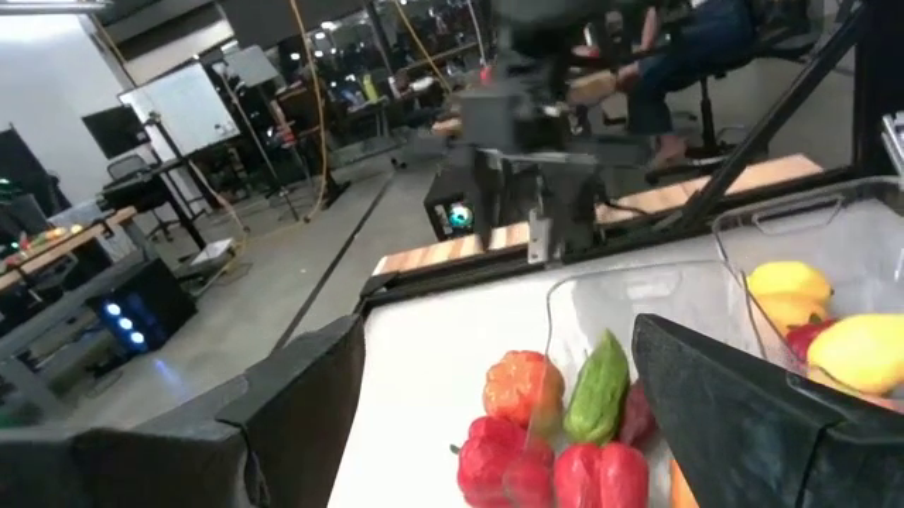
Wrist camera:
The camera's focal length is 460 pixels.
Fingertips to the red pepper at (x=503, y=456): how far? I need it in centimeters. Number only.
28.0
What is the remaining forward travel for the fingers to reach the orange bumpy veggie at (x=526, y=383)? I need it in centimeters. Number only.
25.6
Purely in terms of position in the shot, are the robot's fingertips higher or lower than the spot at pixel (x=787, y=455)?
higher
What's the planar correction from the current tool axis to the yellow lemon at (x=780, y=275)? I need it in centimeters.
30.1 to the right, 10.9 down
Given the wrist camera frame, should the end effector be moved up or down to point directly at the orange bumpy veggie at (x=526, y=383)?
down
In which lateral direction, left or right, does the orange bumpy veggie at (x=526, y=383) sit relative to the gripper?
right
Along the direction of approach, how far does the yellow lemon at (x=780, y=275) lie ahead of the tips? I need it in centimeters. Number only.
31.0
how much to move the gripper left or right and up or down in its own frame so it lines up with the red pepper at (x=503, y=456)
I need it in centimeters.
2.6 to the right, 21.0 down
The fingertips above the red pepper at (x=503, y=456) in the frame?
yes
